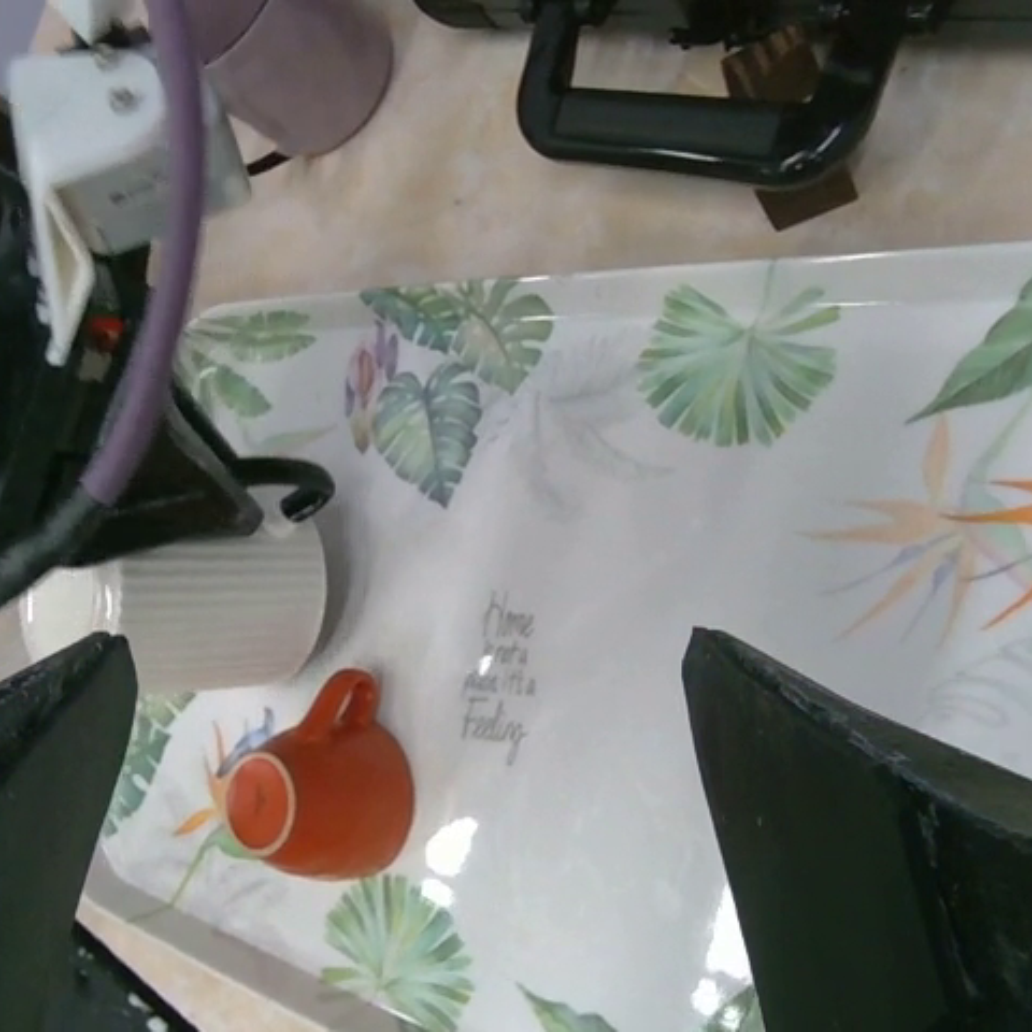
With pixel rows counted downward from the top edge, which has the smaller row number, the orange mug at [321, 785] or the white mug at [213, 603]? the white mug
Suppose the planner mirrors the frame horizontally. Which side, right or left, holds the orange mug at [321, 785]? right
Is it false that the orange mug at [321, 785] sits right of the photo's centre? yes
